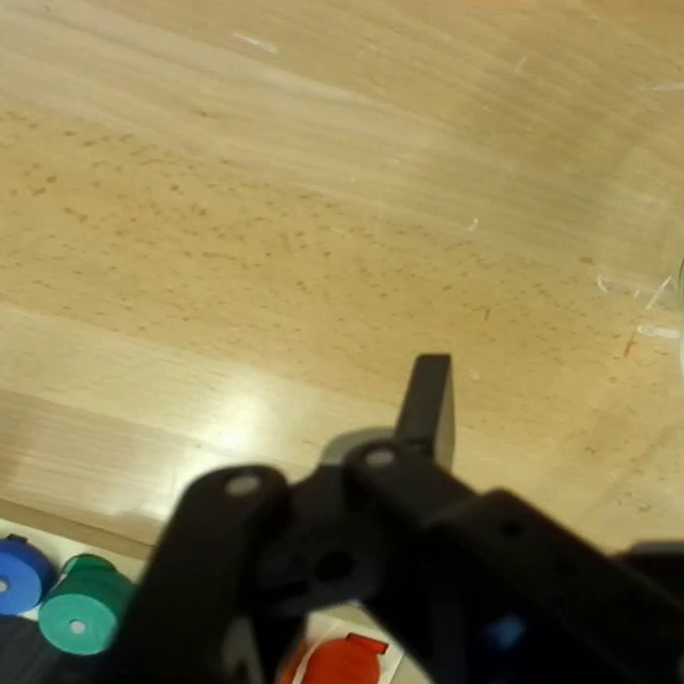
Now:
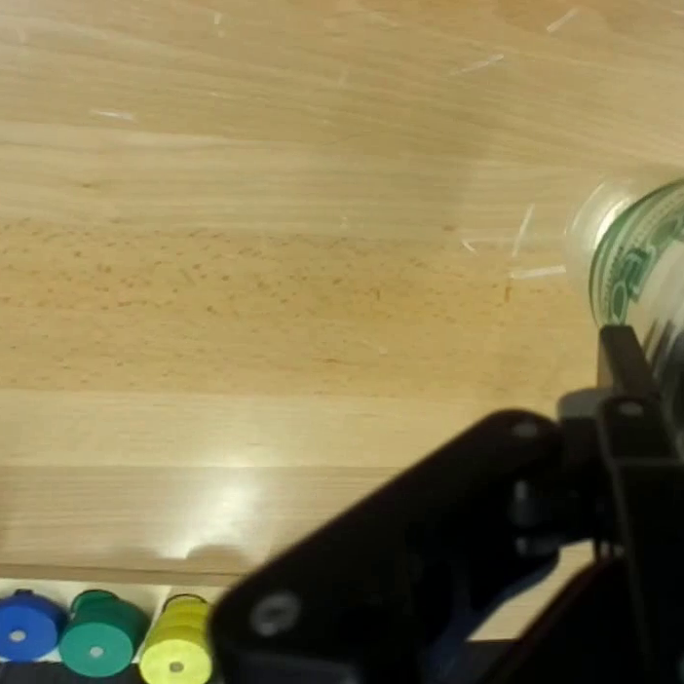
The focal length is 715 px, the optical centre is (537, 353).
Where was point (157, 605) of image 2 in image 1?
hidden
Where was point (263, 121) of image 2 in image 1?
[416, 91]
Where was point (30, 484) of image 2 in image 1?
[54, 423]
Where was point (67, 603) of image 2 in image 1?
[60, 562]
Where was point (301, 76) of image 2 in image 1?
[473, 51]
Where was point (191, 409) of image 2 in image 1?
[249, 386]
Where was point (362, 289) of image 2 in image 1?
[472, 303]
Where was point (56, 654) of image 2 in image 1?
[33, 615]
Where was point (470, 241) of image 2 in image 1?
[605, 279]
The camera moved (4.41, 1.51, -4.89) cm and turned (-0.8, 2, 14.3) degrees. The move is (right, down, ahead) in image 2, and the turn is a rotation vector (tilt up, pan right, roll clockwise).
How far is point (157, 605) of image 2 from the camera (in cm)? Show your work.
Same point in image 1: hidden, so can't triangulate
Depth: about 39.5 cm
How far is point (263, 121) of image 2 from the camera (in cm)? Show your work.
Same point in image 1: (416, 91)
Lens distortion: small
Without the rotation = (416, 91) rotated by (0.8, -2, -14.3) degrees = (327, 119)
Parallax in x = 327 - 263 = 64 px
Pixels from centre = 327 - 537 = -210 px
Depth = (focal length * move right - pixels from centre * move ahead) / parallax = (715 * 4.41 - (-210) * (-4.89)) / 64 = (3153.15 - 1026.9) / 64 = 2126.25 / 64 = 33.2 cm
